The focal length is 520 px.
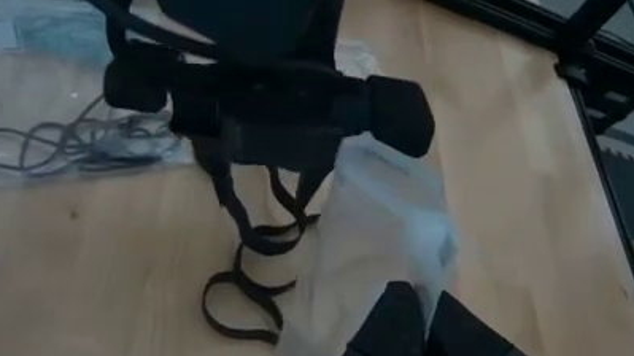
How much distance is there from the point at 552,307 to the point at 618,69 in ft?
1.62

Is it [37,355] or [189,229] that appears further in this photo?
[189,229]

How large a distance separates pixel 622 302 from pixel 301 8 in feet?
1.64

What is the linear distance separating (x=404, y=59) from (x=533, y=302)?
1.011 feet

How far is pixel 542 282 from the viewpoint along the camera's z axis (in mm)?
485

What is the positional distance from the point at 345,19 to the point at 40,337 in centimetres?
44.2

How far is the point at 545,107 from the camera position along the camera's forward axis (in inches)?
26.15

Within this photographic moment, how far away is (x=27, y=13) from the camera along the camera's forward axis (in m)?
0.43

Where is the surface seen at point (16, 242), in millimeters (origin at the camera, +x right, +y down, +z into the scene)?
(-189, 42, 345)

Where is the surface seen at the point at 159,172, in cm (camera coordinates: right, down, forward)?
(-11.8, -0.3, 40.9)

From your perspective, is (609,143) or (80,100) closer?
(80,100)

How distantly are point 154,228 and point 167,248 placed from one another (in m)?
0.02

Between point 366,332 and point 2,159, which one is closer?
point 366,332

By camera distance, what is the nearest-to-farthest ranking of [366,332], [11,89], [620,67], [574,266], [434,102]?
[366,332] → [11,89] → [574,266] → [434,102] → [620,67]

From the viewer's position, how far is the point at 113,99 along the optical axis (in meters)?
0.29

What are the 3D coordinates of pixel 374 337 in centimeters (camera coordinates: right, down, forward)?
(0.9, 2.4, 7.7)

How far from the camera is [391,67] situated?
1.916 ft

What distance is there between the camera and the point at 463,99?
1.979ft

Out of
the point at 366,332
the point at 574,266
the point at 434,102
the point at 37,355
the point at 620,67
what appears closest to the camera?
the point at 366,332

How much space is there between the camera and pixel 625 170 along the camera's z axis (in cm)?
194.3

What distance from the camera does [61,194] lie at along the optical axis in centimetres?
37.3

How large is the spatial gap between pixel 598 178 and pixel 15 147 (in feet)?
2.02

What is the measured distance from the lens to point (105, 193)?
1.263 feet
